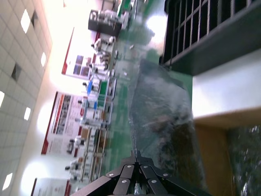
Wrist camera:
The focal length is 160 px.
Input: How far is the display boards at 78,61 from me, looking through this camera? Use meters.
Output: 7.875
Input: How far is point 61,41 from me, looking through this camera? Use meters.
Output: 7.828
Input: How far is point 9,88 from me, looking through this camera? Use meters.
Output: 4.854
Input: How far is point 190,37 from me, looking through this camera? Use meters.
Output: 0.518
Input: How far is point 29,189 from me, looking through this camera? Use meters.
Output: 6.453
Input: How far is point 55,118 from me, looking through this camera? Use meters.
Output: 7.218
